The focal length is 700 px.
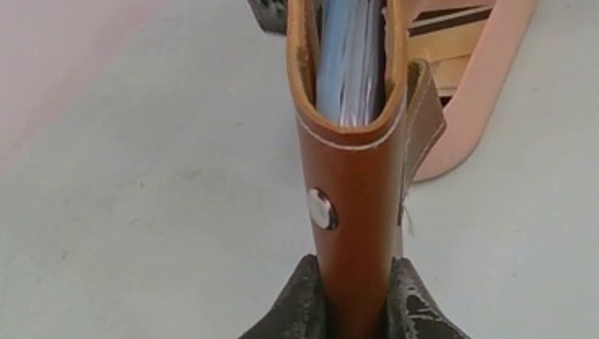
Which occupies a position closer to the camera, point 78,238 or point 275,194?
point 275,194

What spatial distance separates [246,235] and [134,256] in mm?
96

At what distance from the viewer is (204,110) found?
58.2 cm

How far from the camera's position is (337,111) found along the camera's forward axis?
0.103 meters

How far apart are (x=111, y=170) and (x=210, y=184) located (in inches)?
5.02

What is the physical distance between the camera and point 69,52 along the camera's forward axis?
2.431ft

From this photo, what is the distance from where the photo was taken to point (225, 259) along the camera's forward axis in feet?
1.458

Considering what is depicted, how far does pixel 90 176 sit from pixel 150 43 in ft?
0.597

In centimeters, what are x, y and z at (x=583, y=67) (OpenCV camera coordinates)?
(16.4, -5.9, 39.2)

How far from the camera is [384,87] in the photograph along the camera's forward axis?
0.106 m

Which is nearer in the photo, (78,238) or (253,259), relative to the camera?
(253,259)

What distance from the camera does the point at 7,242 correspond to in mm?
603

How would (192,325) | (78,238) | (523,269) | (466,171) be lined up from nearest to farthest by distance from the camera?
(523,269) < (466,171) < (192,325) < (78,238)

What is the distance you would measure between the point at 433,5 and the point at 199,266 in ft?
0.794

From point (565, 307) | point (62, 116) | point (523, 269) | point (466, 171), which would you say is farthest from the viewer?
point (62, 116)

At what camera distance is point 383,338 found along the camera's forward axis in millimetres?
122

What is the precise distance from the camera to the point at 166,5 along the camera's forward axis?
2.530 ft

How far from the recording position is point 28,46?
713mm

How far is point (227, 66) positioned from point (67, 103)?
22.2 cm

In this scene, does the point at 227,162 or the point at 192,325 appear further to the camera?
the point at 227,162

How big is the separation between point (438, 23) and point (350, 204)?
0.392m

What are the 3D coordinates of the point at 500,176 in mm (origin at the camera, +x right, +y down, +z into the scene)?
(109, 4, 371)

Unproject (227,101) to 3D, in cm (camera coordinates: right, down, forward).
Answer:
(-5.7, -5.4, 57.2)
